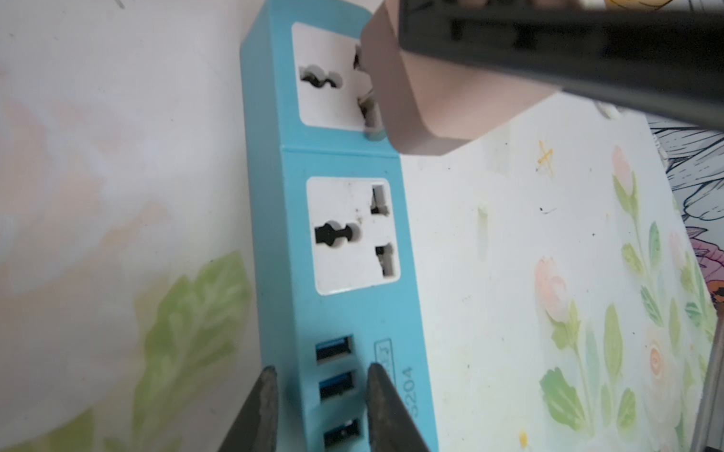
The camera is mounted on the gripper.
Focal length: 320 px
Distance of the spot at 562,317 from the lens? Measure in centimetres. 23.8 cm.
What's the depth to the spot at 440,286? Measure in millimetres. 172 mm.
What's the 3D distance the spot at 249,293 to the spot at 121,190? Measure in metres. 0.052 m.
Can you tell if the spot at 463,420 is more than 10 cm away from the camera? Yes.
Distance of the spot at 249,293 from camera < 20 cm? Yes.
